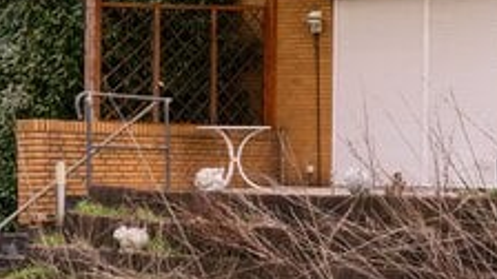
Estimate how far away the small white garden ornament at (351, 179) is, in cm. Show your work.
Edge pixels: (332, 180), (374, 180)
Physical size ≈ 31.9 cm
Size in the image = 374 − 332 = 42 px
Focal length ≈ 1270 px
Distance = focal length × physical size ÷ size in the image = 1270 × 31.9 ÷ 42 = 964.6 cm
